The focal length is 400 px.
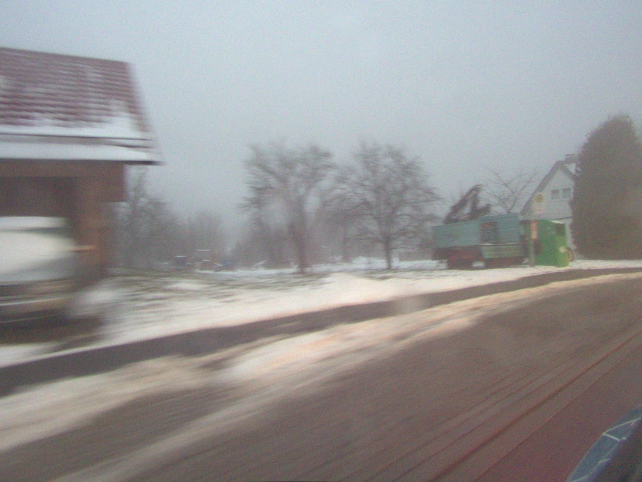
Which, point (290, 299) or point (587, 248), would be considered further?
point (587, 248)

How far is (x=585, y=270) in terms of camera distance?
16610 millimetres

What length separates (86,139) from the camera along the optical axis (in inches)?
329

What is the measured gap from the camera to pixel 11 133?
7.64 metres

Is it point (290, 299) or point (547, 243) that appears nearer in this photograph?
point (290, 299)

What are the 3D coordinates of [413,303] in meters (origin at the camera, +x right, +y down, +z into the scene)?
(1.89, 1.23, 8.36)

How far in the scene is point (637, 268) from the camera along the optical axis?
18.3 meters

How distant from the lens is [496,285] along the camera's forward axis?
11.7 meters

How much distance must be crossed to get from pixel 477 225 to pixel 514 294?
740 cm

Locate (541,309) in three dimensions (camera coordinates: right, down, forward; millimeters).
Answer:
(4573, 1366, 8621)

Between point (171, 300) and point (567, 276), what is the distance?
13069 mm

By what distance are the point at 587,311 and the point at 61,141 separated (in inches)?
446

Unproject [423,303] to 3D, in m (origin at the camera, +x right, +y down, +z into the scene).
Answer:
(2.08, 1.24, 8.36)

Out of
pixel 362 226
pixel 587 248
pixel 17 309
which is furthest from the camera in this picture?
pixel 587 248

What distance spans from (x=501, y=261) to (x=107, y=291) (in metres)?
15.9

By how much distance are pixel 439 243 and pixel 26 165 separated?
15.8 metres

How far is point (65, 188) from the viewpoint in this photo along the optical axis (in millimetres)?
8854

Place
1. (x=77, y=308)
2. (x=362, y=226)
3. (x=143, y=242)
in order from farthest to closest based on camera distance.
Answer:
(x=143, y=242) > (x=362, y=226) > (x=77, y=308)

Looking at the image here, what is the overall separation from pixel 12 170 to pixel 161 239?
34323 millimetres

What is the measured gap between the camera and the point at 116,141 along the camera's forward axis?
866 cm

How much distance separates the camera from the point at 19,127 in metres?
8.15

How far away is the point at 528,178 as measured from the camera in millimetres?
25879

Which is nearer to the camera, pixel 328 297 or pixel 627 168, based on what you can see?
pixel 328 297
